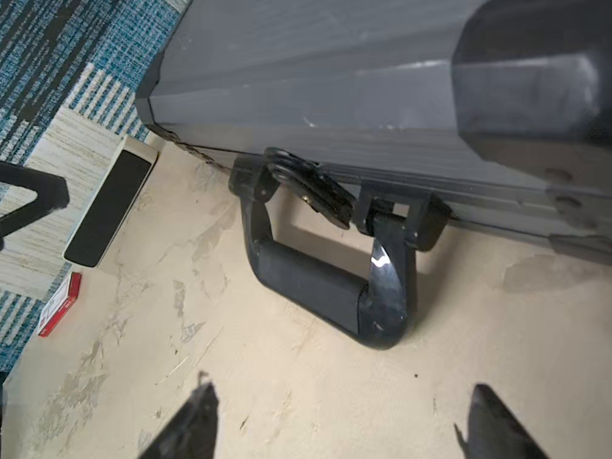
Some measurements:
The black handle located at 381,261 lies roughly 3.2 inches from the fingertips.
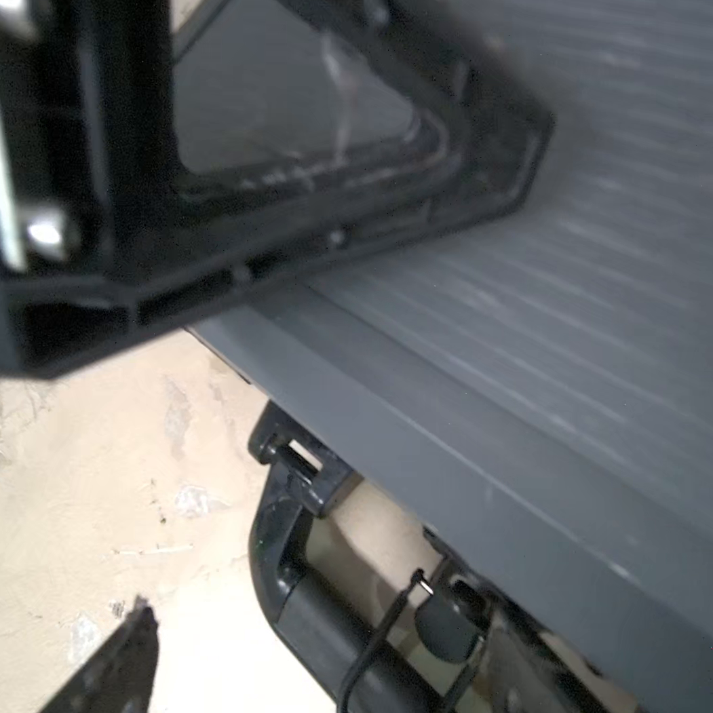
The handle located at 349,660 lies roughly 2.0 inches from the fingertips.
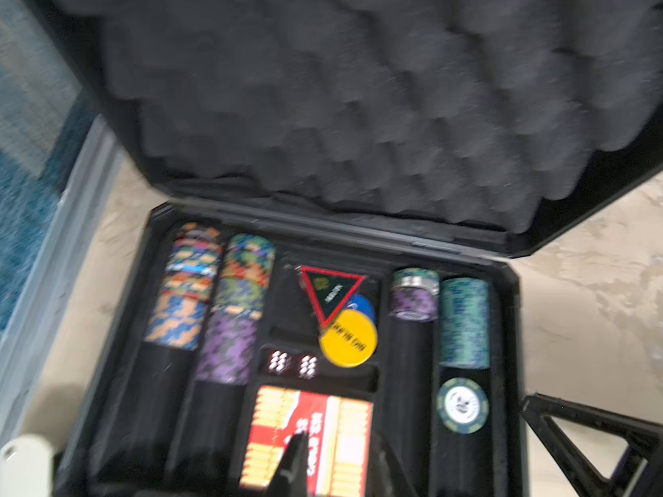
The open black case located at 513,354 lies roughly 8.8 inches from the fingertips.
